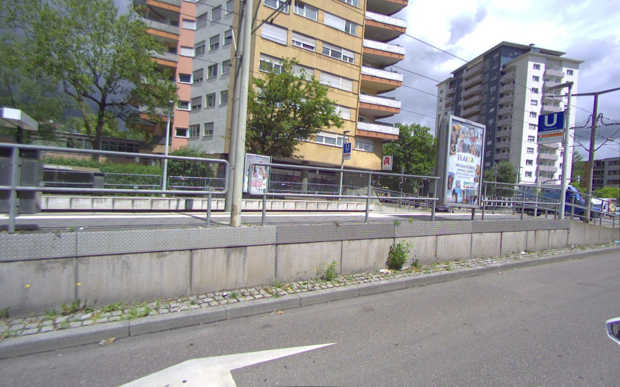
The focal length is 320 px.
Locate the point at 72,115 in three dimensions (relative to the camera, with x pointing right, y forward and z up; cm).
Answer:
(-2543, 3374, 821)

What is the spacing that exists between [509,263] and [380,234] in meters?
3.43

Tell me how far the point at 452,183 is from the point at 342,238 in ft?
10.3

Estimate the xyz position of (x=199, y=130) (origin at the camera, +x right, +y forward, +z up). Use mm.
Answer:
(-11408, 32144, 6361)

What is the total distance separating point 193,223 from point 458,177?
5.67m

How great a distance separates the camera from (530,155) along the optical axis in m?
76.8

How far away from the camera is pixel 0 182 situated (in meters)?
3.29

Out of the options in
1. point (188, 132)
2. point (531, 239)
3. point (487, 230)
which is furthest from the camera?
point (188, 132)

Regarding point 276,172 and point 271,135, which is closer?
point 271,135

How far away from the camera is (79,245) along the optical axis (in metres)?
3.48

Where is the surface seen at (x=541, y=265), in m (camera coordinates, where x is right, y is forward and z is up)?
(5.18, 7.20, -1.51)

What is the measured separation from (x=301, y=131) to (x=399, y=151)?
18468mm

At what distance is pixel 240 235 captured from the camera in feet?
14.5

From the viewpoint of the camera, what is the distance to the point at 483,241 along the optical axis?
751cm

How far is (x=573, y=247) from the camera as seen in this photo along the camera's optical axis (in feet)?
29.7

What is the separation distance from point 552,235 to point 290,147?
2063 centimetres

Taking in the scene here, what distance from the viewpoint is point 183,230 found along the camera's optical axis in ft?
13.3

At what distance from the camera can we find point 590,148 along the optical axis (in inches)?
947

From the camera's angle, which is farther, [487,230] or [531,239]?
[531,239]

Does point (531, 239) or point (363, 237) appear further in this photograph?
point (531, 239)

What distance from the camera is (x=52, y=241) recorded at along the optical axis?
133 inches

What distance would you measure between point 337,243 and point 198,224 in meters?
2.22

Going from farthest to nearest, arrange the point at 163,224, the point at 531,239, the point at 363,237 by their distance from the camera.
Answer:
1. the point at 531,239
2. the point at 363,237
3. the point at 163,224
